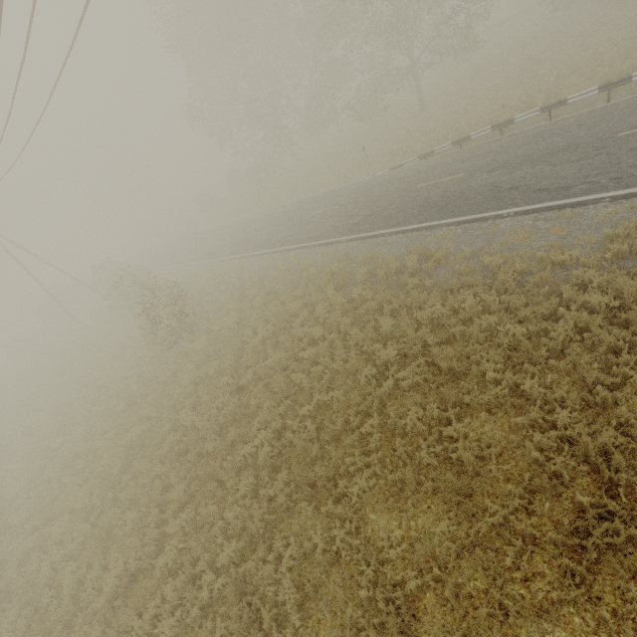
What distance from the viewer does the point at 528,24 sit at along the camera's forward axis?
30766 millimetres

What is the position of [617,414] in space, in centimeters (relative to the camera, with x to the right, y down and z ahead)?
(536, 172, 571)

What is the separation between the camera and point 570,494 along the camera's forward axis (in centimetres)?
534

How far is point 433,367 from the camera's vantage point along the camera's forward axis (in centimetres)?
845

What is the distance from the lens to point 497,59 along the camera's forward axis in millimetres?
27359

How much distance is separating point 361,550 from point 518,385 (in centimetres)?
472

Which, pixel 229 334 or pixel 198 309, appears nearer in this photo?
pixel 229 334

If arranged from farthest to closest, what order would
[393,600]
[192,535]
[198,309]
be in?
[198,309], [192,535], [393,600]

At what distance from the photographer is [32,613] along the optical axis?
27.8 ft

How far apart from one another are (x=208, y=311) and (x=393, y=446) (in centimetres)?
1398

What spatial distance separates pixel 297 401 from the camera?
32.8 ft

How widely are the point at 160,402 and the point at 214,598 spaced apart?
8.51m

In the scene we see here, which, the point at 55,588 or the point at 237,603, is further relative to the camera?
the point at 55,588

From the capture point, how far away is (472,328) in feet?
27.6

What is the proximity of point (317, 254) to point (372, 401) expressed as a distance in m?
10.1

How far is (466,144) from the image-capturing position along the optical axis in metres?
17.7

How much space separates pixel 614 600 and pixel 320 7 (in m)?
27.7

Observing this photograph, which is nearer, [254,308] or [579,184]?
[579,184]

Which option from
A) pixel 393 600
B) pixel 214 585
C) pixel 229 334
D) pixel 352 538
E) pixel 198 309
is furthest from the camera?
pixel 198 309
